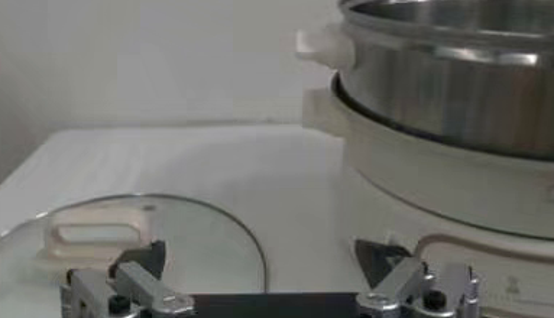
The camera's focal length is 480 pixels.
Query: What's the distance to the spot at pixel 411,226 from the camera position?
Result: The camera is 34.9 cm from the spot at pixel 411,226.
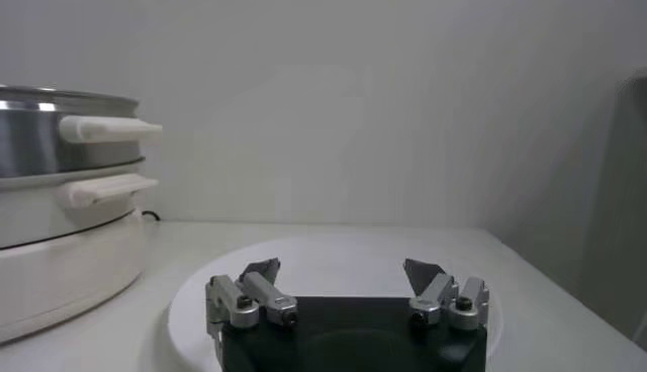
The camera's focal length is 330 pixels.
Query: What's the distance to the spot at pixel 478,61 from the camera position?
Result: The camera is 57.3 cm from the spot at pixel 478,61.
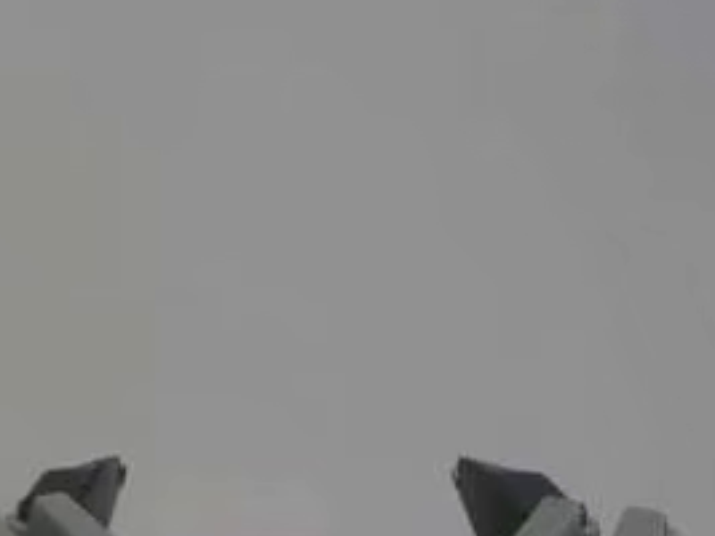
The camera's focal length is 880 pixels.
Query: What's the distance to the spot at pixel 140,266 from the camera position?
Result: The camera is 49.5 cm from the spot at pixel 140,266.
